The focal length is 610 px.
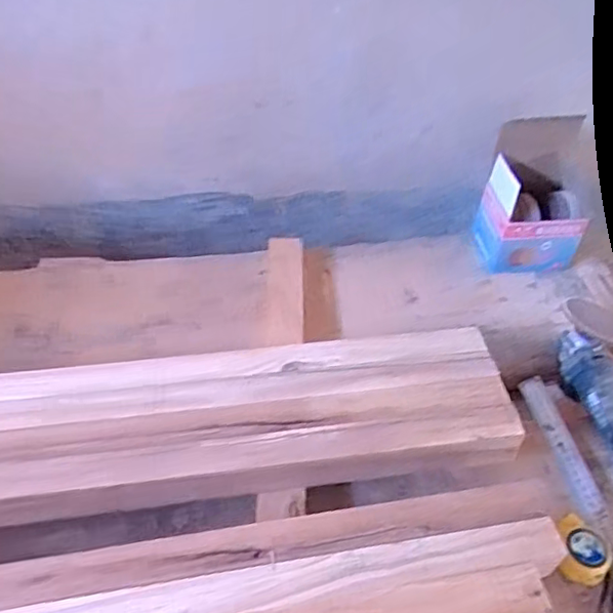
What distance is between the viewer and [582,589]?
63.2cm

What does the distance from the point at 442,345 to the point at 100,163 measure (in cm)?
60.9

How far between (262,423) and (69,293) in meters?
0.43

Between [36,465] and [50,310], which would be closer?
[36,465]

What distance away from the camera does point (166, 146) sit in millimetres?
944

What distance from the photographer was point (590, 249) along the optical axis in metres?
0.98

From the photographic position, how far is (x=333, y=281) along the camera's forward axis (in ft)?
3.09

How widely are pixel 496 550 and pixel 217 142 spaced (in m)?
0.68

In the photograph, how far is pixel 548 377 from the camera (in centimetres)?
84.9

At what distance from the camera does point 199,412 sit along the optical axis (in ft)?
2.17

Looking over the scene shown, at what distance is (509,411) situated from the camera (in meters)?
0.67

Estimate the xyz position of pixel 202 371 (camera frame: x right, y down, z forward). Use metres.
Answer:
(-0.119, 0.074, 0.700)

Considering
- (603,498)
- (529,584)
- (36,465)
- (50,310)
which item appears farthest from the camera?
(50,310)

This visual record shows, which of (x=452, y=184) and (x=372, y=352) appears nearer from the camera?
(x=372, y=352)

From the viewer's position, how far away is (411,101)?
0.94 meters

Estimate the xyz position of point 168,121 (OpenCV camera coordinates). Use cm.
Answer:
(-20.2, -27.1, 89.6)

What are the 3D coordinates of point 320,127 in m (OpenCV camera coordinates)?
(0.021, -0.276, 0.947)

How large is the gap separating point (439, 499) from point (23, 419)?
44.1 centimetres

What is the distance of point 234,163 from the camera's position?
0.98m

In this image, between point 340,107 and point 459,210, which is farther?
point 459,210

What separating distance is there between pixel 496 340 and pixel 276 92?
0.47 metres

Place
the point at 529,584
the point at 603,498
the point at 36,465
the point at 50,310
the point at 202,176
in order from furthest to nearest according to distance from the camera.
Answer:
the point at 202,176 → the point at 50,310 → the point at 603,498 → the point at 36,465 → the point at 529,584

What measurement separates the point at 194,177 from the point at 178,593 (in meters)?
0.67
